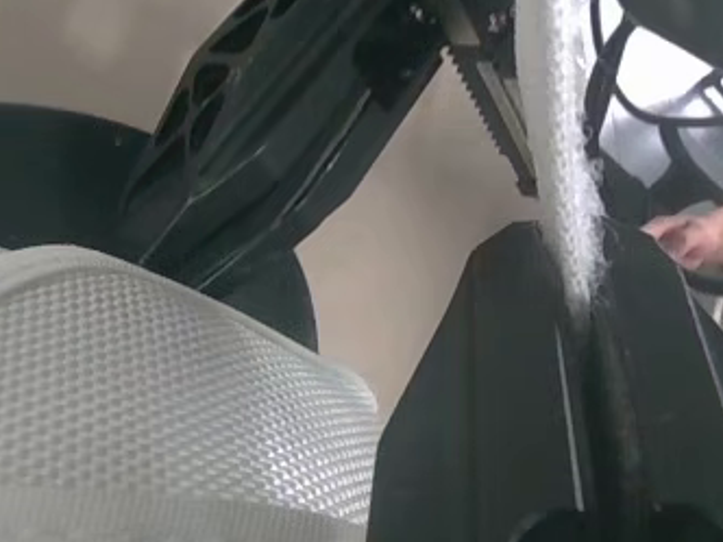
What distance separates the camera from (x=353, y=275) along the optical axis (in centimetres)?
22.1

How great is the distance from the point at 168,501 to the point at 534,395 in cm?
5.4

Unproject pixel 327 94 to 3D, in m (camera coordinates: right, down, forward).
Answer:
(-0.005, -0.029, 0.143)

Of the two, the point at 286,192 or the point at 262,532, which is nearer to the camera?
the point at 262,532

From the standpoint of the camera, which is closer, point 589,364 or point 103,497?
point 589,364

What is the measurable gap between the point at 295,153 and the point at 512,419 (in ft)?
0.281

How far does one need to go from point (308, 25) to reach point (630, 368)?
97 millimetres

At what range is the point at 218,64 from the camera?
0.143 metres

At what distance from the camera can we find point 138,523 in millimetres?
99

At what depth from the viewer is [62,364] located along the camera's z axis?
0.352ft

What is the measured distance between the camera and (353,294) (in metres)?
0.218

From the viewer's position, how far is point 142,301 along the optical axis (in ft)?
0.380

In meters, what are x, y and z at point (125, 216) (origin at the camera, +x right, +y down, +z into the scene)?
(-0.038, -0.009, 0.145)

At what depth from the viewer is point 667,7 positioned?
0.138 metres

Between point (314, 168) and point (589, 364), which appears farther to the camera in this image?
point (314, 168)

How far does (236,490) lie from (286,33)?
0.240 feet

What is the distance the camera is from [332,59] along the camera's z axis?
0.470ft

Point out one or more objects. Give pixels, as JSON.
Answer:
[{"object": "white strap", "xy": [534, 18]}]
